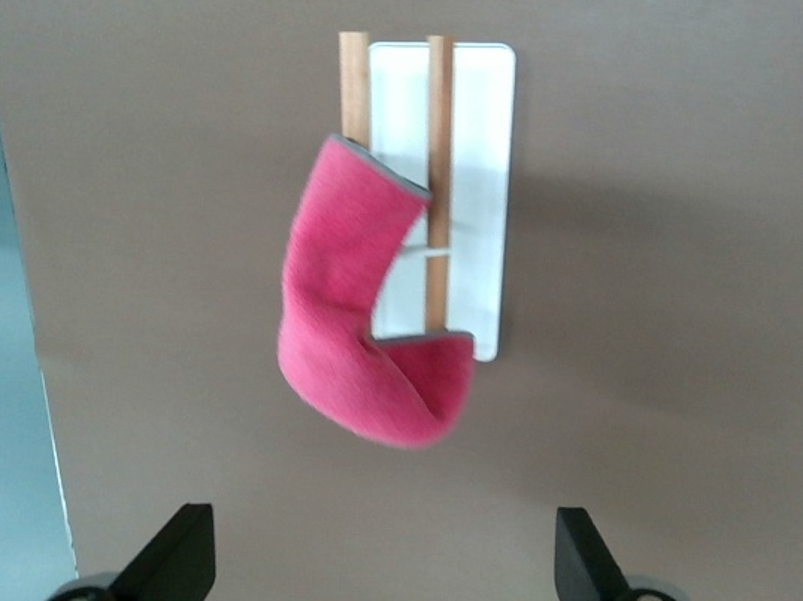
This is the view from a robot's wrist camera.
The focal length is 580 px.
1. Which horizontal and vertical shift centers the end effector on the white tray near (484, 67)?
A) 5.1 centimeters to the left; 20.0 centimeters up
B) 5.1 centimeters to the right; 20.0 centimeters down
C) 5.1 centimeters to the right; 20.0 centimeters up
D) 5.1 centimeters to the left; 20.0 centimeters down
C
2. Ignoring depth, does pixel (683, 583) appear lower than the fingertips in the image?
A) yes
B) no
A
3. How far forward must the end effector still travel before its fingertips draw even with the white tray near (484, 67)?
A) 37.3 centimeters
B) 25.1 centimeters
B
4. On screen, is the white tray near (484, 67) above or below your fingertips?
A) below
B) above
B
